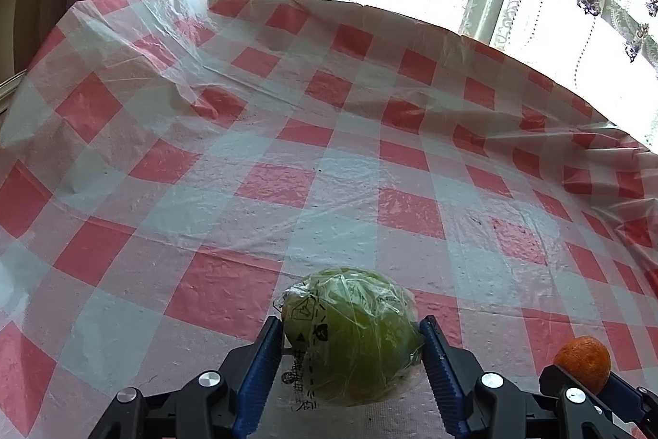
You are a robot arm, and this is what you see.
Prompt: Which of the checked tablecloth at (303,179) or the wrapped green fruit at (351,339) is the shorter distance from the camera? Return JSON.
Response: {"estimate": "wrapped green fruit"}

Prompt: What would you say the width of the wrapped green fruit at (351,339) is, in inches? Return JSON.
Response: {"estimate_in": 1.9}

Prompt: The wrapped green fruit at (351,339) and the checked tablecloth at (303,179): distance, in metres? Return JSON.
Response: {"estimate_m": 0.181}

